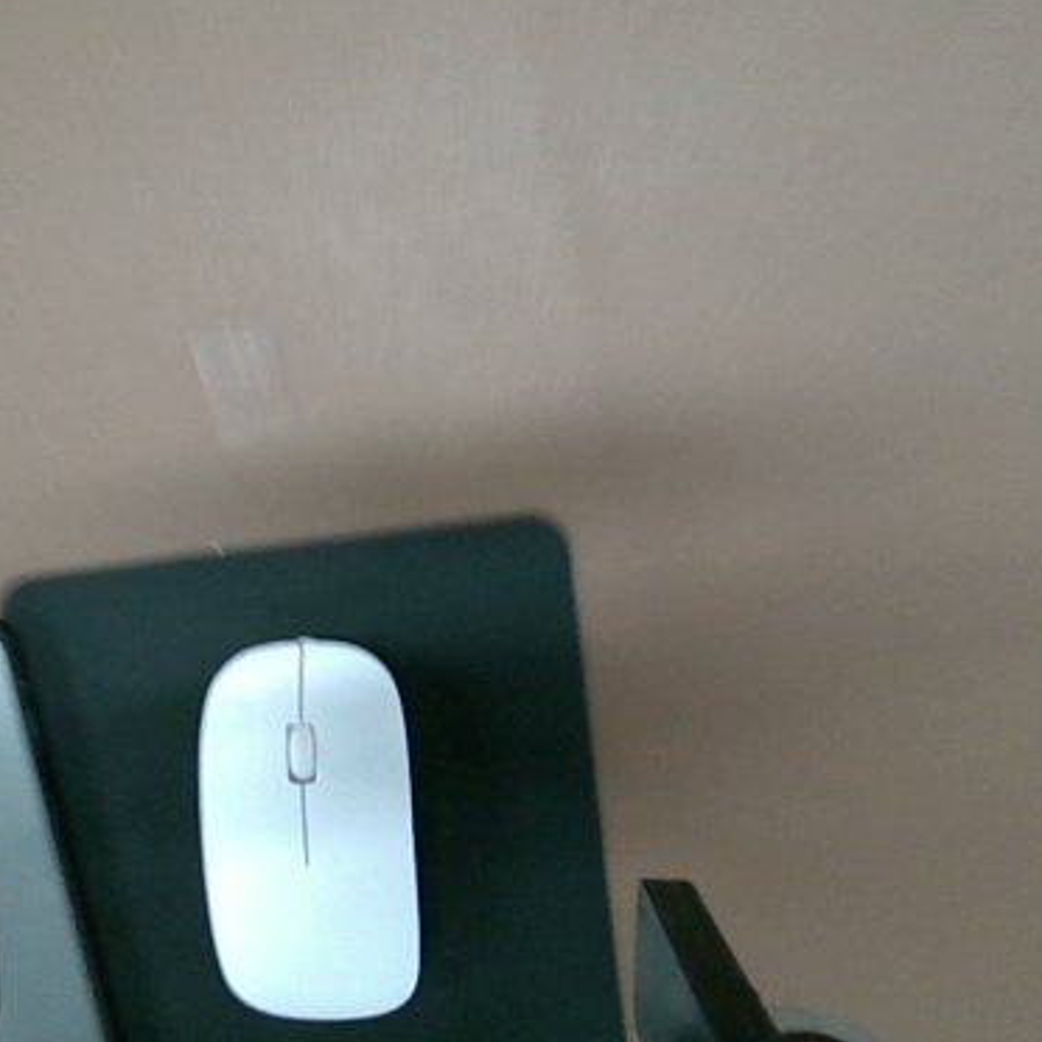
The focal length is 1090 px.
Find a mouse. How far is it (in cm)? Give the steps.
Pixel: (306, 805)
Edge pixels: (200, 836), (412, 823)
Size in pixels = √((412 - 200)² + (836 - 823)²) = 212 px
Real size ≈ 5.9 cm
Depth = focal length × real size / size in pixels = 1090 × 5.9 / 212 = 30.3 cm
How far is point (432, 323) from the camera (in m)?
0.28
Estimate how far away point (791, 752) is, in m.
0.30
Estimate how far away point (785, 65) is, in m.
0.27
